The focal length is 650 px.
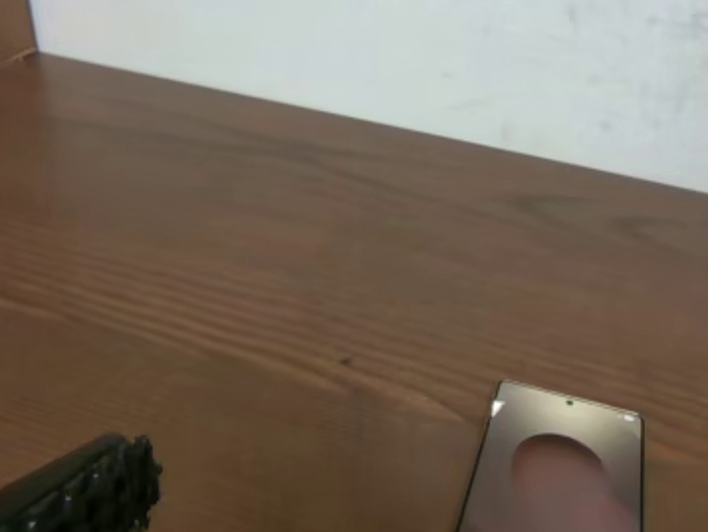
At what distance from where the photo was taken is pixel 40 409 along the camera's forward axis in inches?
12.67

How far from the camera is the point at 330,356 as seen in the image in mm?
360

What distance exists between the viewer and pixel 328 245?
453 mm

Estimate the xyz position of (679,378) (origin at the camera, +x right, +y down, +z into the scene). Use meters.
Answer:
(0.191, 0.066, 0.357)

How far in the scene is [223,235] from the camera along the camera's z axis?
45.5 centimetres

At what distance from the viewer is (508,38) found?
55.5 centimetres

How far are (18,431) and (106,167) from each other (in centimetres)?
26.0

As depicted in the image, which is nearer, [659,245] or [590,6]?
[659,245]

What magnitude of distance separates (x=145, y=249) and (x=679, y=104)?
1.482 ft

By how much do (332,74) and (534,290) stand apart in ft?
1.05

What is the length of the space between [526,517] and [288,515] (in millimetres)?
103

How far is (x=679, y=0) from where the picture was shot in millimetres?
493

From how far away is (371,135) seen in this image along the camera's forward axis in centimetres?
61.4

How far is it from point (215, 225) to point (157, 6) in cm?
30.7

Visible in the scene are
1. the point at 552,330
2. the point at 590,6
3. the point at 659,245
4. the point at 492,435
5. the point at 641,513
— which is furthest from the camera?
the point at 590,6

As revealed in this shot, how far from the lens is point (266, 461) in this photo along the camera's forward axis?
301 mm

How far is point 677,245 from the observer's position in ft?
1.59

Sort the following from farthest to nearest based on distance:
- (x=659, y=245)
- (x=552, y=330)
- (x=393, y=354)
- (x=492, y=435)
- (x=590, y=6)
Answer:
(x=590, y=6)
(x=659, y=245)
(x=552, y=330)
(x=393, y=354)
(x=492, y=435)

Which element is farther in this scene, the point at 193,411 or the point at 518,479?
the point at 193,411

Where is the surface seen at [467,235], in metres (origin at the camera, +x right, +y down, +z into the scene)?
(0.085, -0.023, 0.475)

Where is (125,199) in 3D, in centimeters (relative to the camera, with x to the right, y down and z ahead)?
(-16.0, -4.8, 48.7)

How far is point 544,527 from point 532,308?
0.520ft

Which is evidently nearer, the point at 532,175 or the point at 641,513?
the point at 641,513
